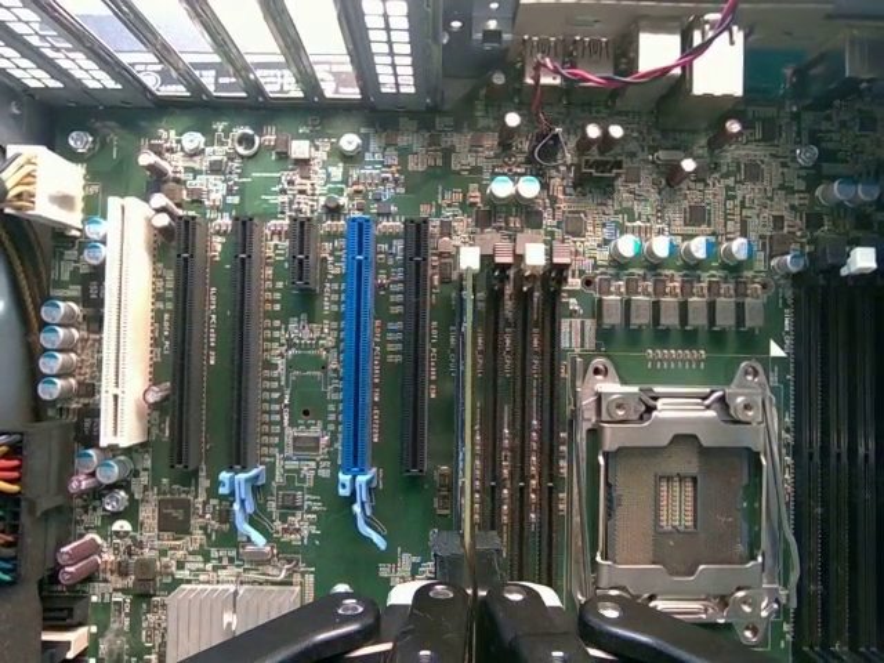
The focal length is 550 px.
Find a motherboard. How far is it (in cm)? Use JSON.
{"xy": [366, 337], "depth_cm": 19.2}
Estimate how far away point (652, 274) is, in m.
0.20
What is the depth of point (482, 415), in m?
0.20
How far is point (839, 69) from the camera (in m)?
0.18
